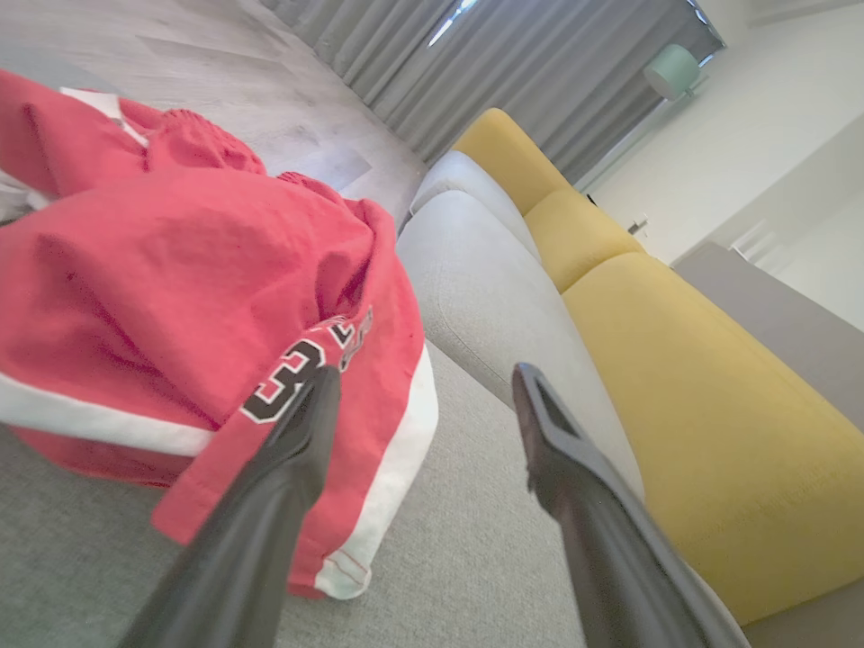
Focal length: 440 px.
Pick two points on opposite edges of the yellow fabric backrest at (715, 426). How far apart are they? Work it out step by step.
Physical size ≈ 112.1 cm
Opposite edges: (587, 274), (847, 583)
Size in the image = √((847 - 587)² + (583 - 274)²) = 404 px
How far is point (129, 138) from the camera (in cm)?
18.8
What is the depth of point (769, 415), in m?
0.78
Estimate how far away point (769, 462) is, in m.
0.72
